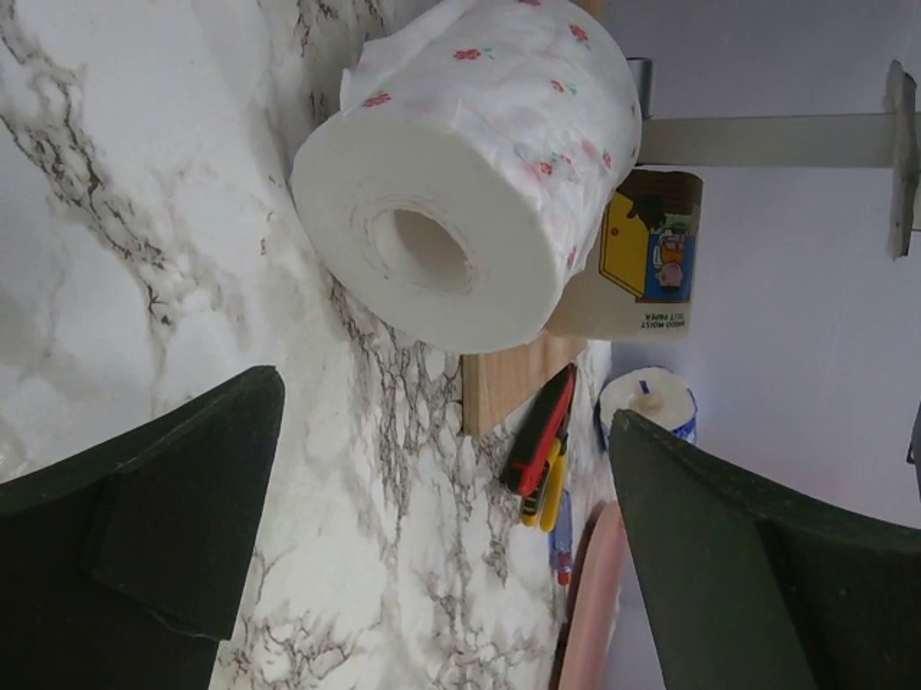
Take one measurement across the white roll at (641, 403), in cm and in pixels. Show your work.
Real size ≈ 10.7 cm
Endpoints: (599, 403), (695, 405)
Apparent size = √((695 - 599)² + (405 - 403)²) = 96 px
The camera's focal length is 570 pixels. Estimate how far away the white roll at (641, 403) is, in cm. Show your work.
Distance = focal length · real size / apparent size = 570 · 10.7 / 96 = 63.5 cm
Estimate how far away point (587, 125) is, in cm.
20.5
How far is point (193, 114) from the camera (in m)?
0.184
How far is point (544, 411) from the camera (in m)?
0.481
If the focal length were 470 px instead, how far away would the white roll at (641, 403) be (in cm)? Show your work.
Distance = focal length · real size / apparent size = 470 · 10.7 / 96 = 52.4 cm
